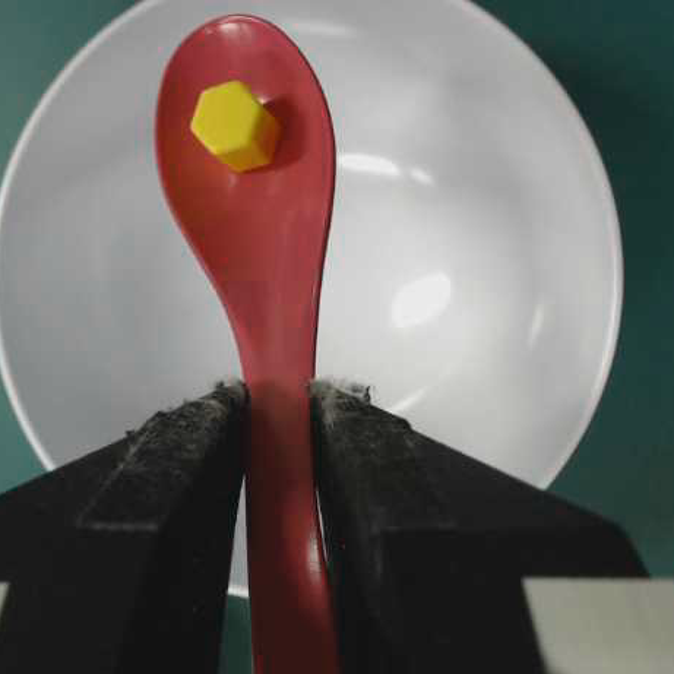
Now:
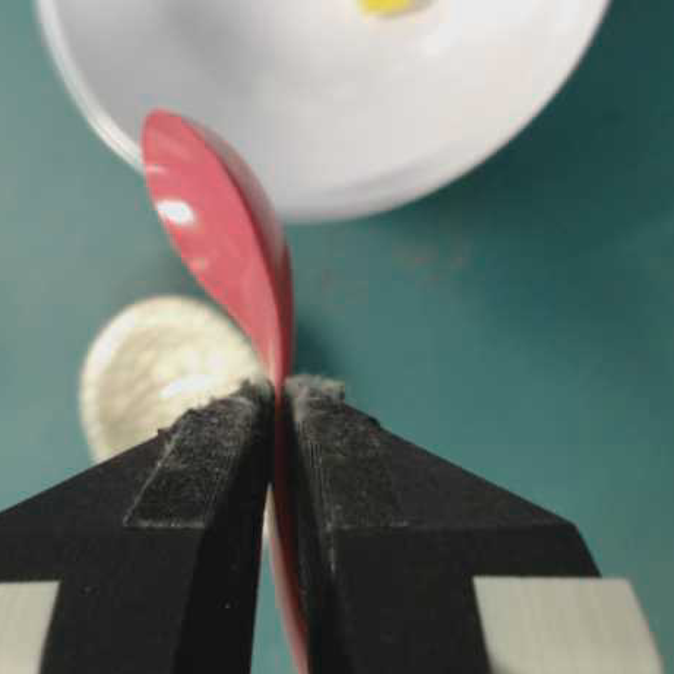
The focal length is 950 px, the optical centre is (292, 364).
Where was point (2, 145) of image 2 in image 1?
out of view
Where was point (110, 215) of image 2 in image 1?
hidden
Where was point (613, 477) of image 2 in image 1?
out of view
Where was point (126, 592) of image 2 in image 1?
on the gripper
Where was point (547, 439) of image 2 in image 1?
out of view
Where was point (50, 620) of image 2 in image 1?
on the gripper
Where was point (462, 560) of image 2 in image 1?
on the gripper
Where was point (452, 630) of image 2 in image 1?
on the gripper
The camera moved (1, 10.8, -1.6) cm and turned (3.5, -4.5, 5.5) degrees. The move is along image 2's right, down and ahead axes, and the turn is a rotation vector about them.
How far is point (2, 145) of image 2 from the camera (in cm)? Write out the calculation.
Same point in image 1: out of view, so can't triangulate
Estimated depth ≈ 34.7 cm
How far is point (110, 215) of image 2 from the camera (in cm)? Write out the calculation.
Same point in image 1: hidden, so can't triangulate
Estimated depth ≈ 33.7 cm
